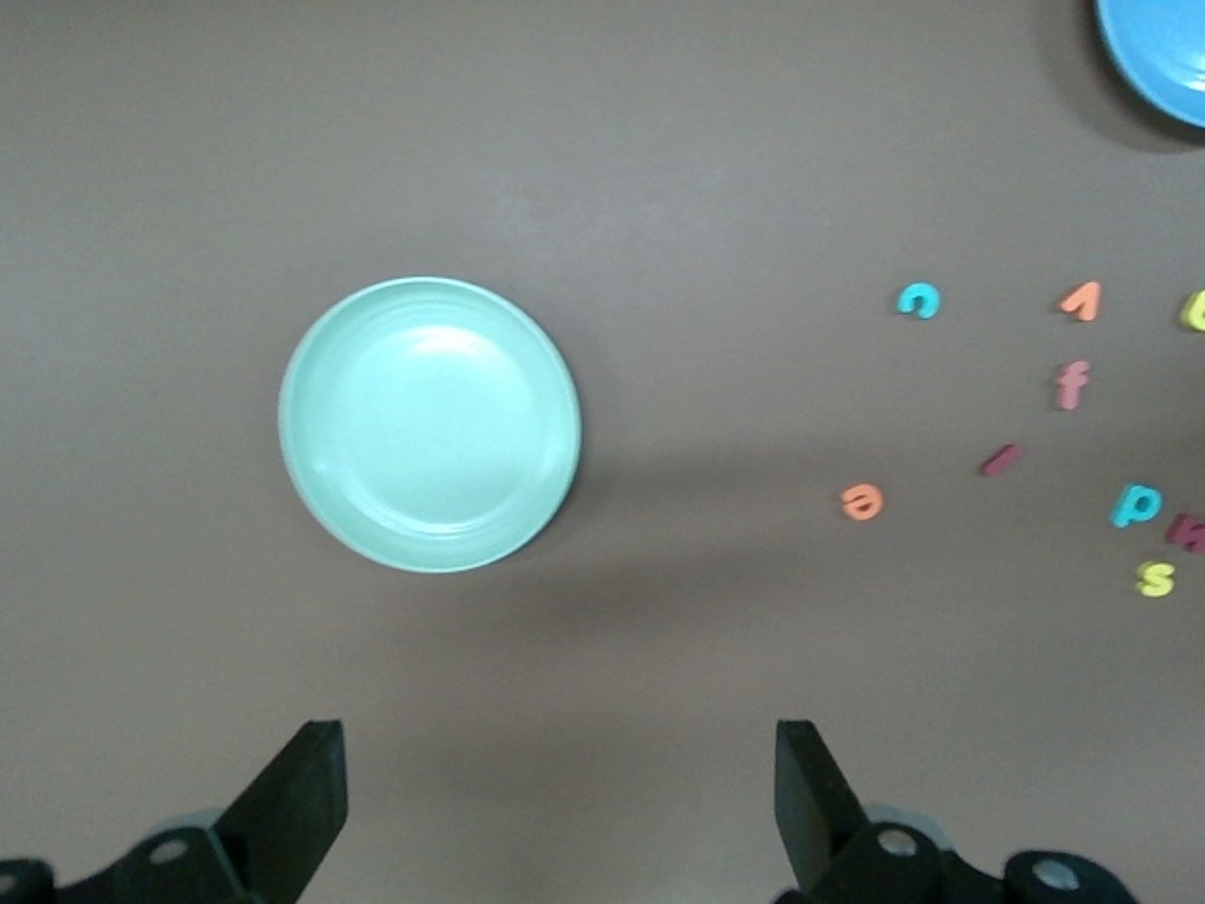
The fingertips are 352 mm off the table.
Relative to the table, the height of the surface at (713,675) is 0 mm.
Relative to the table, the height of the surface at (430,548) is 17 mm.
